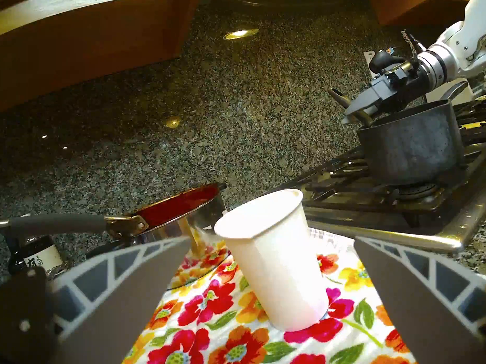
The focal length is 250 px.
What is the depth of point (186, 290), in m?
0.360
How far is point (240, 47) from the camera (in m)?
0.746
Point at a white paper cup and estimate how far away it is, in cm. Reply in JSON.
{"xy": [265, 233], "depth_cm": 18.3}
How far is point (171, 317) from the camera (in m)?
0.296
